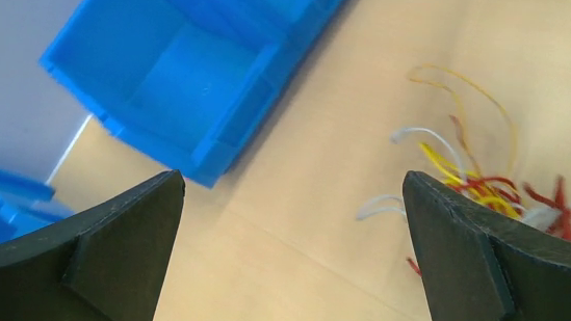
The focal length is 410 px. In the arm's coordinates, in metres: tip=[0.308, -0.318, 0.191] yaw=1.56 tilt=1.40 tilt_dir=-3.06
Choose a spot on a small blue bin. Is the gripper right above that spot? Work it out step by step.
Small blue bin: at (193, 31)
Where the gripper would land: (421, 259)
Offset right in the picture ≈ -0.239 m
Offset up in the picture ≈ 0.293 m
Picture right, in the arm's axes = (cos(yaw), sin(yaw)) = (cos(1.56), sin(1.56)) = (0.011, 1.000)
Picture up, in the arm's axes = (-sin(yaw), cos(yaw)) = (-1.000, 0.011)
Move = offset right · picture right + offset up · picture up = -0.239 · (0.011, 1.000) + 0.293 · (-1.000, 0.011) = (-0.296, -0.236) m
New position = tip + move = (0.308, -0.318) + (-0.296, -0.236) = (0.012, -0.554) m
Distance to move = √((-0.296)² + (-0.236)²) = 0.379 m
Lined up (within 0.02 m)? 0.379 ≥ 0.02, so no
